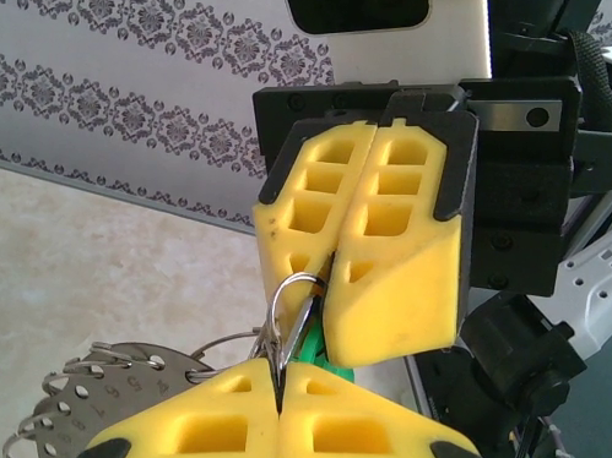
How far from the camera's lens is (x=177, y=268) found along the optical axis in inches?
20.66

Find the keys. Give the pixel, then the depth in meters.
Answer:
(321, 352), 0.105 meters

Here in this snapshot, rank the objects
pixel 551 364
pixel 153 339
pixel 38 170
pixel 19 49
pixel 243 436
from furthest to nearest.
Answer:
pixel 38 170 > pixel 19 49 > pixel 153 339 > pixel 551 364 > pixel 243 436

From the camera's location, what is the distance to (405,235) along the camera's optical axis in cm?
10.5

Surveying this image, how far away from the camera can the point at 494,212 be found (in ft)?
0.516

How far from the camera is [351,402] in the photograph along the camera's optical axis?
0.076 meters

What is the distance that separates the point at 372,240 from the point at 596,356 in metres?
0.693

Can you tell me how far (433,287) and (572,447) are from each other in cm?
51.9

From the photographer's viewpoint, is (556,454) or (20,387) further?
(556,454)

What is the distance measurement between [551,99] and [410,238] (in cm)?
7.4

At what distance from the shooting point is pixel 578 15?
20.8cm

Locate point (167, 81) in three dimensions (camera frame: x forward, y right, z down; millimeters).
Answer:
(599, -177, -188)

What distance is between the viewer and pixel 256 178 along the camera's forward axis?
680 mm

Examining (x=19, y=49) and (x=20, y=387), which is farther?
(x=19, y=49)

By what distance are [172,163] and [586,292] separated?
0.509 metres

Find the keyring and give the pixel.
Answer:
(287, 305)

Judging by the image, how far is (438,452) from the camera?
0.210ft

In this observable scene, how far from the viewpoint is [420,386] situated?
1.659ft

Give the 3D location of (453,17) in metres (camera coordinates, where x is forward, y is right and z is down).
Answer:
(0.138, 0.042, -0.061)
